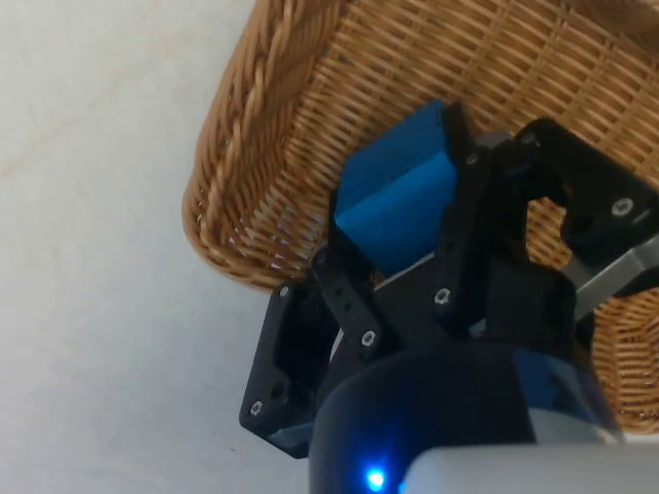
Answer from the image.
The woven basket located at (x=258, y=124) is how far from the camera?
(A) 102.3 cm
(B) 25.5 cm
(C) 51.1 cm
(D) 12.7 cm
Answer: (B) 25.5 cm
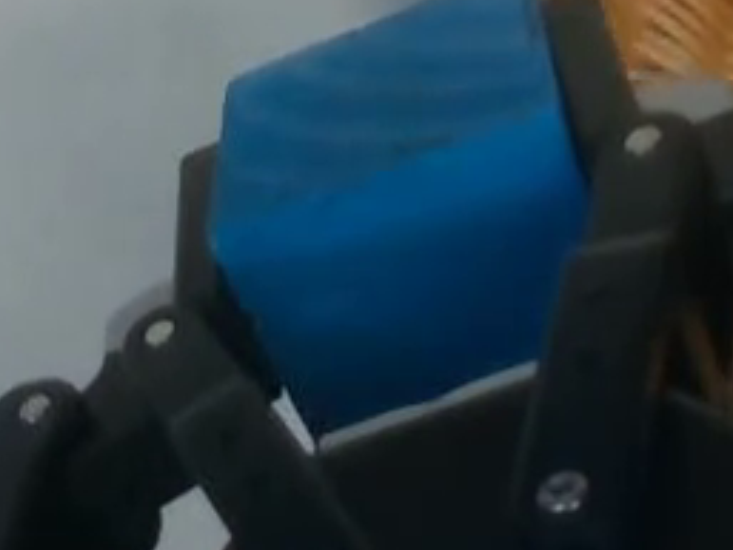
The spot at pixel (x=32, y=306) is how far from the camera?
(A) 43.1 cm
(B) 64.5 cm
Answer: (A) 43.1 cm
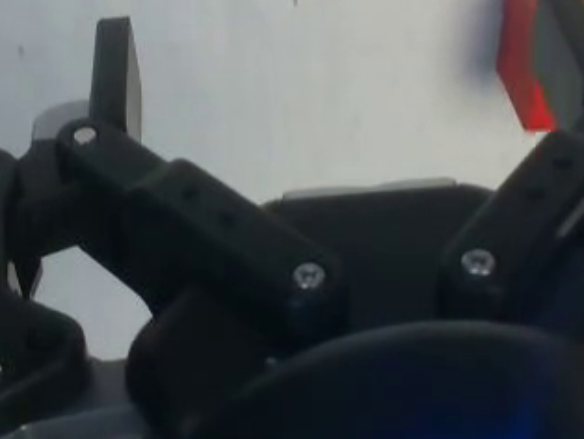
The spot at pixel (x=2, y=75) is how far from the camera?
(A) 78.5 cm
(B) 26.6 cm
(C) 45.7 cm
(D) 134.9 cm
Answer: (C) 45.7 cm
